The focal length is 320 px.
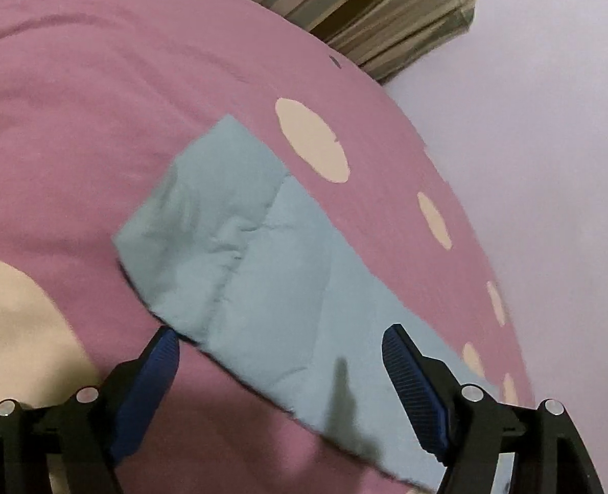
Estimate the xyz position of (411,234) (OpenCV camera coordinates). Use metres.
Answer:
(0.130, -0.015, 0.372)

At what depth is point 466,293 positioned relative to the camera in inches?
17.87

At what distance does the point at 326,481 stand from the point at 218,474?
0.210 ft

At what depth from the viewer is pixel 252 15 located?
15.12 inches

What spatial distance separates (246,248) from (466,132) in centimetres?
83.2

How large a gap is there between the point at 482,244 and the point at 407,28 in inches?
23.80

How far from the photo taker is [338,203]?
27.0cm

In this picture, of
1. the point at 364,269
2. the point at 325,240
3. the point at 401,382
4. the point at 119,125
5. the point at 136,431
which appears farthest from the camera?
the point at 364,269

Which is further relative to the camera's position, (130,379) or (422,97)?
(422,97)

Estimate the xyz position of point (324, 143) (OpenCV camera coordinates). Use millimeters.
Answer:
(22, -106, 313)

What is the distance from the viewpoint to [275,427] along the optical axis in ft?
0.425

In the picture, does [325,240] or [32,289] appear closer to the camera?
[32,289]

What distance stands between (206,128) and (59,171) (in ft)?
0.344

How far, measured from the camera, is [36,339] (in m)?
0.075

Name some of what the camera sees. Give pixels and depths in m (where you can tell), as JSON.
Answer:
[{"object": "pink sheet", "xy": [27, 134], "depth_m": 0.096}, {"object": "pale wall", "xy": [563, 149]}]

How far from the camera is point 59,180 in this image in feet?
0.340

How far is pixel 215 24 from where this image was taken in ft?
0.920

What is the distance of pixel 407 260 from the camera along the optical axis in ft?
1.075
